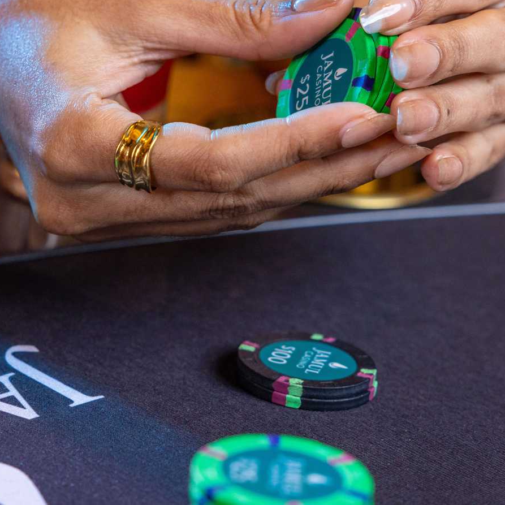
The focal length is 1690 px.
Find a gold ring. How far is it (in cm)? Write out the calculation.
Pixel: (137, 154)
Endpoints: (131, 188), (142, 120)
Span in the image = sqrt((142 - 131)^2 + (188 - 120)^2) = 69 px
Physical span: about 2.0 cm
Depth = focal length * physical span / span in the image = 1690 * 2.0 / 69 = 49.0 cm
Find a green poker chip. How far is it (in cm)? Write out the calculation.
Pixel: (331, 71)
Endpoints: (277, 111), (373, 38)
Span in the image = sqrt((373 - 277)^2 + (111 - 38)^2) = 121 px
Physical span: about 3.6 cm
Depth = focal length * physical span / span in the image = 1690 * 3.6 / 121 = 50.3 cm
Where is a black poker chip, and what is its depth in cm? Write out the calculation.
Pixel: (307, 366)
Endpoints: (237, 355), (378, 375)
Span in the image = sqrt((378 - 237)^2 + (375 - 355)^2) = 142 px
Physical span: about 4.0 cm
Depth = focal length * physical span / span in the image = 1690 * 4.0 / 142 = 47.6 cm
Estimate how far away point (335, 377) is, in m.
0.475
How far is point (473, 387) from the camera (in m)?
0.491
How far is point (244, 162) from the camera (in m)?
0.477
